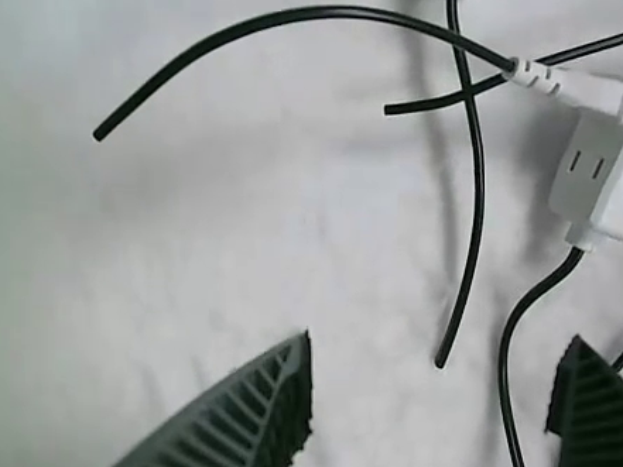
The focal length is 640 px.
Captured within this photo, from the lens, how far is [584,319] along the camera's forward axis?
0.693 feet

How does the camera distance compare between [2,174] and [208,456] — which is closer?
[208,456]

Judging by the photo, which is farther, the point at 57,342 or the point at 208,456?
the point at 57,342

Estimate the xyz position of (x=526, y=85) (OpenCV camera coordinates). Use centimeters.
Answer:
(6.0, -4.2, 17.9)

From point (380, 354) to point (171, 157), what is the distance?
96 millimetres

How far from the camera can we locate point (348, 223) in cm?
21.0

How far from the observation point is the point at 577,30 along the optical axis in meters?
0.189

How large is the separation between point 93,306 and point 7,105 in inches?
2.81

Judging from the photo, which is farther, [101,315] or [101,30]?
[101,315]

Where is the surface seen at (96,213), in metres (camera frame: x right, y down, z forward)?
(-0.071, -0.007, 0.216)

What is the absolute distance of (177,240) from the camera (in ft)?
0.709

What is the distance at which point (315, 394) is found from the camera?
0.225m

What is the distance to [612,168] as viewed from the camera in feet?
0.622

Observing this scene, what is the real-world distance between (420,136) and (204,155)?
69 mm

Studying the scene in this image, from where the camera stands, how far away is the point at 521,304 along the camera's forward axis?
0.209 metres

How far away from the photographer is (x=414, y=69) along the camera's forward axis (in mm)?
196

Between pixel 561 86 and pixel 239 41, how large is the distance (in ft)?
0.316

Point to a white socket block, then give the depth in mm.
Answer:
[616,160], 189 mm

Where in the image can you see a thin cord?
[478,179]
